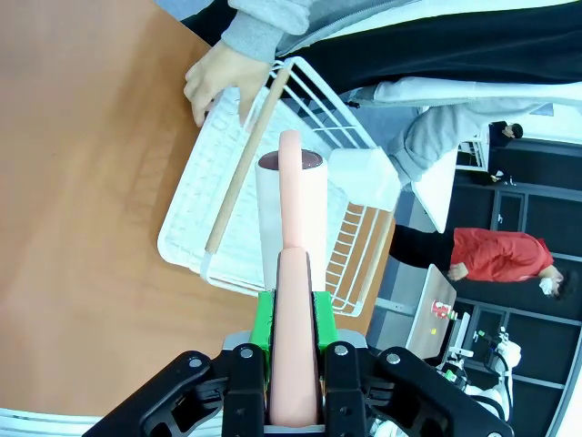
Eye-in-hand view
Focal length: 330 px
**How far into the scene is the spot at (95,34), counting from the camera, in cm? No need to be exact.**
32cm

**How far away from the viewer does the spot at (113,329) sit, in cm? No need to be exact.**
40cm

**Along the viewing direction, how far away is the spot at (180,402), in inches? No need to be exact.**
3in

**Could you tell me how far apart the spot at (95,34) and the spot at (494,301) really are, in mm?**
4914mm

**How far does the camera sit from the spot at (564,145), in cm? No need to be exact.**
374cm

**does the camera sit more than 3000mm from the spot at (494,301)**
yes

